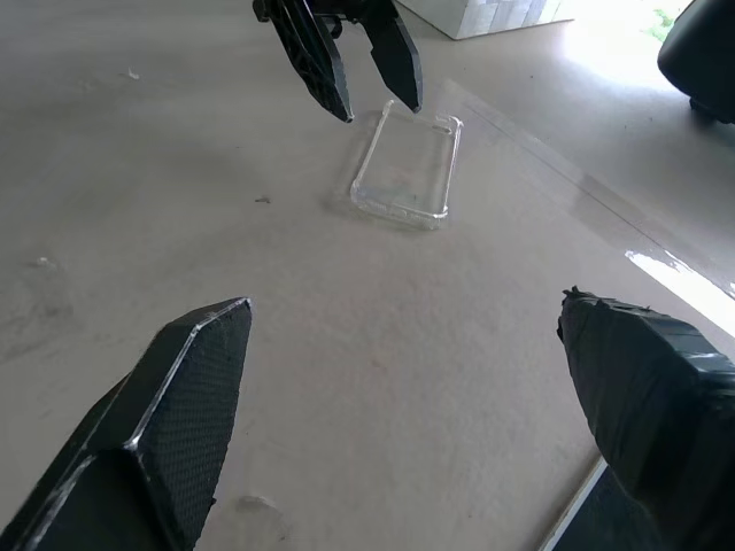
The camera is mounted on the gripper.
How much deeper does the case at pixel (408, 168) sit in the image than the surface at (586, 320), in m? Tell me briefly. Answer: By about 0.221 m.
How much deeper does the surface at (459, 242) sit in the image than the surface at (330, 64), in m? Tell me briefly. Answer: By about 0.036 m.
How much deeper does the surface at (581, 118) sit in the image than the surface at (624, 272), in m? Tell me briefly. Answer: By about 0.132 m.
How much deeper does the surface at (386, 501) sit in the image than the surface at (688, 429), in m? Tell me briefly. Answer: By about 0.106 m.
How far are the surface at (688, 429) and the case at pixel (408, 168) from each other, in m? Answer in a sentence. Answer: It's about 0.268 m.
